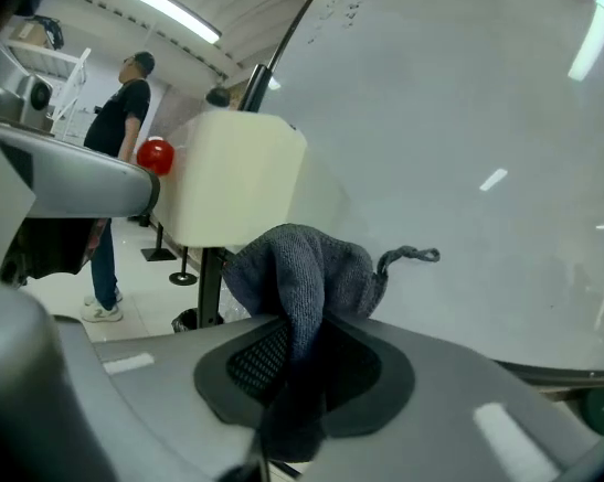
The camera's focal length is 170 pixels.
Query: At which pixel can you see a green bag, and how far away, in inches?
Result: No green bag in this image.
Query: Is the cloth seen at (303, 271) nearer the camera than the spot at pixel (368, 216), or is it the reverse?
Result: The cloth seen at (303, 271).
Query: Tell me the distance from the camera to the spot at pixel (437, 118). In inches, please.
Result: About 4.4 inches.
